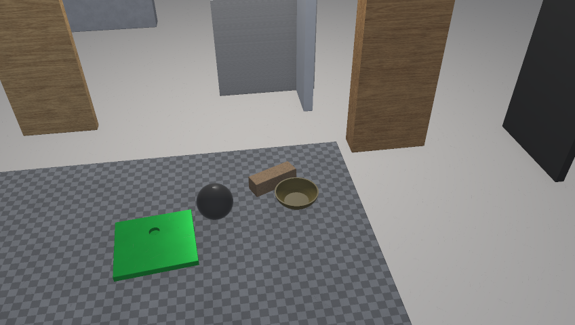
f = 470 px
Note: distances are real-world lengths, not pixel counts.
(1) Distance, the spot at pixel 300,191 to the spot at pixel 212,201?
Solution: 18.1 cm
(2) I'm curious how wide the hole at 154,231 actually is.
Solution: 1.9 cm
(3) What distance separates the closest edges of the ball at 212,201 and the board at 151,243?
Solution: 1.7 cm
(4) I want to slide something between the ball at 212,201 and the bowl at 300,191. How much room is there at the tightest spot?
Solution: 7.8 cm
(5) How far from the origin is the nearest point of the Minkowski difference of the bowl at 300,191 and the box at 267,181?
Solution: 1.5 cm
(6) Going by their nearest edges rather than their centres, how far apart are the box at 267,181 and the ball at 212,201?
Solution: 5.4 cm
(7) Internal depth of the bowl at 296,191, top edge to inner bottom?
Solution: 2.3 cm
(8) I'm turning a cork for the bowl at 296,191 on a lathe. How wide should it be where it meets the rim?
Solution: 7.7 cm
